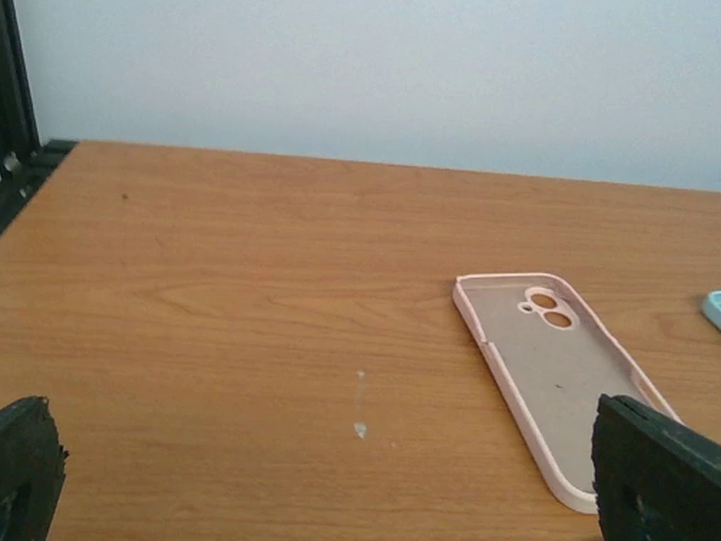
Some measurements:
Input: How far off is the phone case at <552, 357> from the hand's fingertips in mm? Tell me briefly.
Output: Something like 252mm.
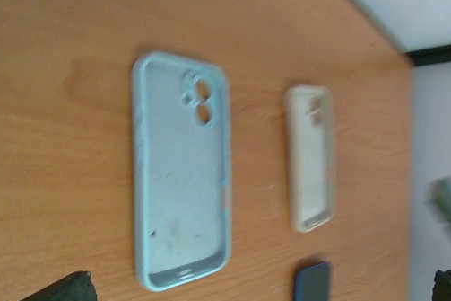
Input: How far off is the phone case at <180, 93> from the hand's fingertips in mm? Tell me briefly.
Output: Something like 181mm.
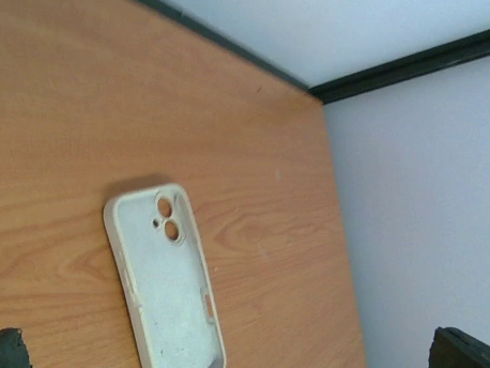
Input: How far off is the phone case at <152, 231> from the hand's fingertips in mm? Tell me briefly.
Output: Something like 203mm.
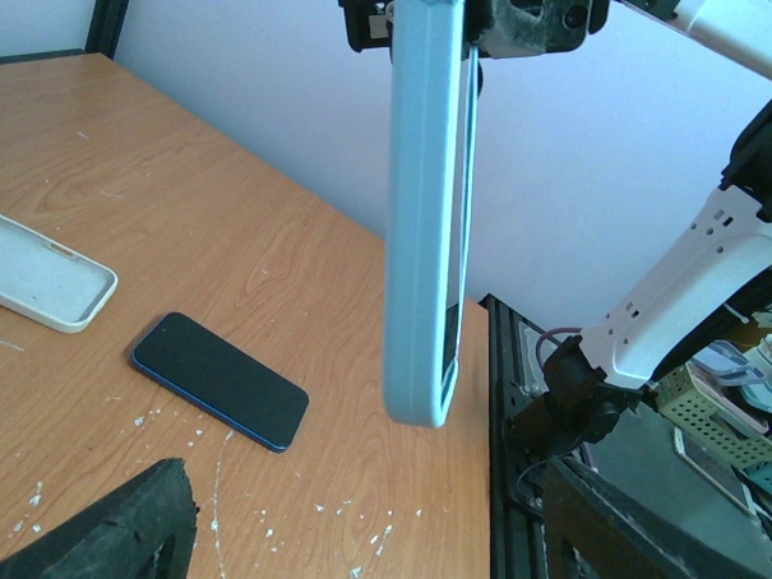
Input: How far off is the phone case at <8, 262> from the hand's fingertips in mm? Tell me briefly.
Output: Something like 408mm.
